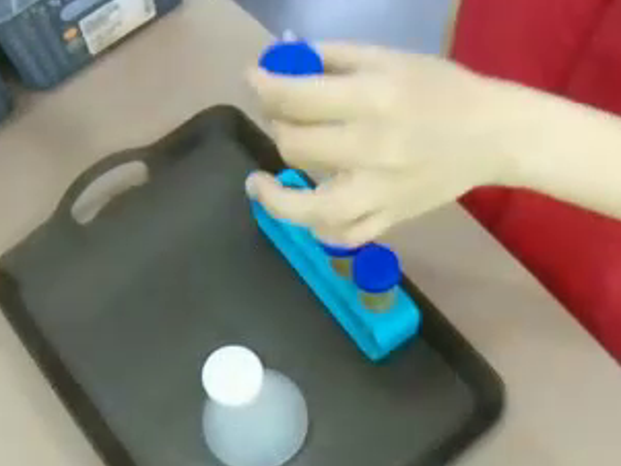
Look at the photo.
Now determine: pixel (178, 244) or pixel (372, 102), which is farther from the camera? Pixel (178, 244).
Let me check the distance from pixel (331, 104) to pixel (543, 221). 341 mm.
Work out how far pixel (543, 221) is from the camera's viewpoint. 633 mm.
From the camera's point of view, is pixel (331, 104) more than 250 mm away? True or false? True.
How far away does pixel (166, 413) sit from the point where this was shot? 594 mm.
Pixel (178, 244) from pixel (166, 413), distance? 155 mm.
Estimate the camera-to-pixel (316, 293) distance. 631 mm.
